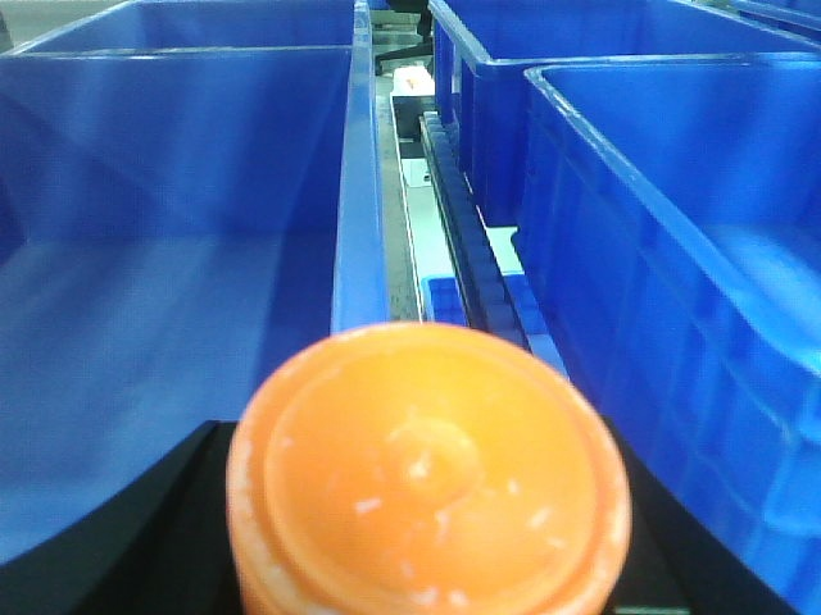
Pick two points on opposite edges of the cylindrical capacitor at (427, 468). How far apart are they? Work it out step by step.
Real span ≈ 5.1 cm
Opposite edges: (227, 468), (624, 468)
Apparent span = 624 - 227 = 397 px
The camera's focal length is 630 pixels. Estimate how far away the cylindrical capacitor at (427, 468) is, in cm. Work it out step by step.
Depth = focal length · real span / apparent span = 630 · 5.1 / 397 = 8.1 cm
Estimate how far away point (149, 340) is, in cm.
47.0
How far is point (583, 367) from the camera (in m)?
0.42
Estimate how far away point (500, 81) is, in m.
0.55
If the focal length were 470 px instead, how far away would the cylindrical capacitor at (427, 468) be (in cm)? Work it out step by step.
Depth = focal length · real span / apparent span = 470 · 5.1 / 397 = 6.0 cm
